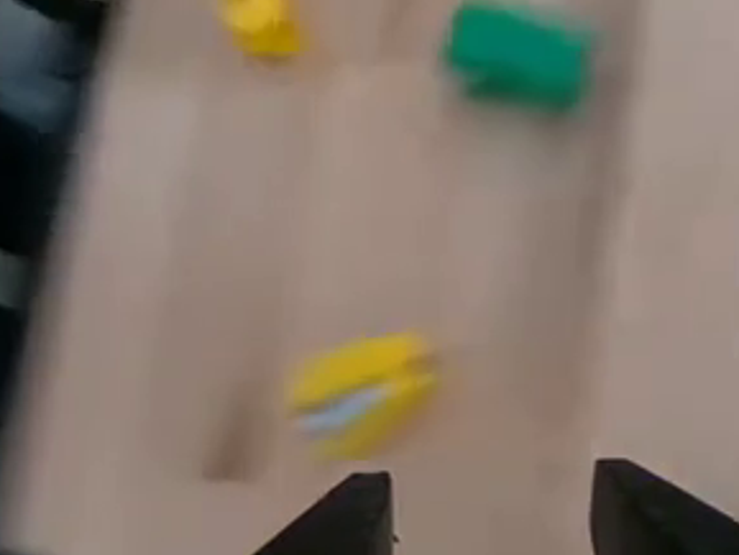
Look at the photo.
> If every pixel's x is replaced by image width minus x, does the small yellow clip-like block @ (256,11) then sit to the left or right of the green block @ (517,49)?
right
> Would it be wrong to deny that the green block @ (517,49) is to the left of the small yellow clip-like block @ (256,11), from the camera's perspective?
no
